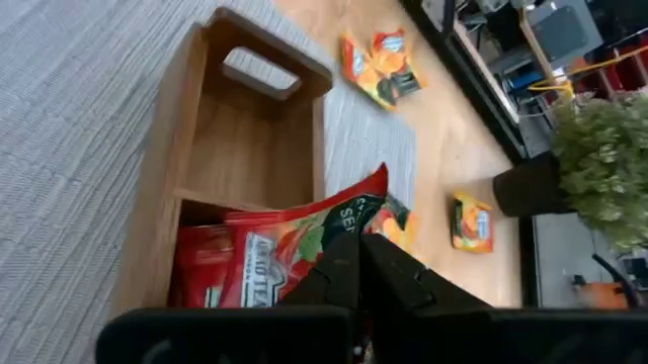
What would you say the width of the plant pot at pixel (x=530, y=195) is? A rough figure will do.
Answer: Roughly 8 cm.
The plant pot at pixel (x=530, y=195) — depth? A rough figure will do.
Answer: Roughly 43 cm.
